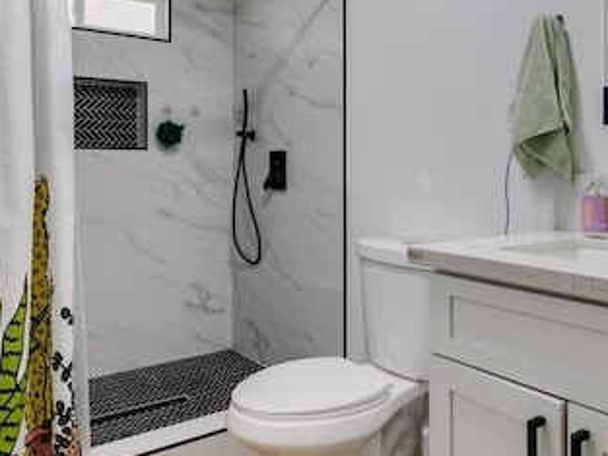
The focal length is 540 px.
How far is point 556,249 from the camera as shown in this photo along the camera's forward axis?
1.29 metres

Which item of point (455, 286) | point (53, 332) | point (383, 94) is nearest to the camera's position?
point (455, 286)

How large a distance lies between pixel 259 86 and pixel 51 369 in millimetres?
1706

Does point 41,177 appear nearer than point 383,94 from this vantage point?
Yes

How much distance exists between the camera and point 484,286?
109cm

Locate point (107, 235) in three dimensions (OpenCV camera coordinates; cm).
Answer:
(-99, 2, 279)

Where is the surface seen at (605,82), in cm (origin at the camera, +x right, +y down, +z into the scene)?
(77, -38, 135)

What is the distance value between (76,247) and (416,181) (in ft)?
3.82

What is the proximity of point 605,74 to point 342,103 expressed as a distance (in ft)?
3.54

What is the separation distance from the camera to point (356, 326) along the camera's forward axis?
7.43 ft

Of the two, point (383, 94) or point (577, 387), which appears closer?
point (577, 387)

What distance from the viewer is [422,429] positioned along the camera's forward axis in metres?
1.88

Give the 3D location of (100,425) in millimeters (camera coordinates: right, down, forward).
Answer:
(-824, 784, 2320)

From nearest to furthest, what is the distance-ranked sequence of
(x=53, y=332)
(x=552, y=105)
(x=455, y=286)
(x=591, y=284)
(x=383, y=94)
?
(x=591, y=284), (x=455, y=286), (x=552, y=105), (x=53, y=332), (x=383, y=94)

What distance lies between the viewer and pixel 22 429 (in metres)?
1.63

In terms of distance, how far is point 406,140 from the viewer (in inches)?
76.7

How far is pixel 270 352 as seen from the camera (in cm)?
285

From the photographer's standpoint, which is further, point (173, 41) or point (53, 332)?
point (173, 41)

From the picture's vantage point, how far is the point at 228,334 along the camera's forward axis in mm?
3192

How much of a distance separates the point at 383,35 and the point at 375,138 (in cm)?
39

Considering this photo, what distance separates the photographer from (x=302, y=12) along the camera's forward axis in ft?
7.98

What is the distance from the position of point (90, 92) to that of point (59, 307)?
4.52 ft

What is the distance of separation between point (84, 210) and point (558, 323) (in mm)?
2334
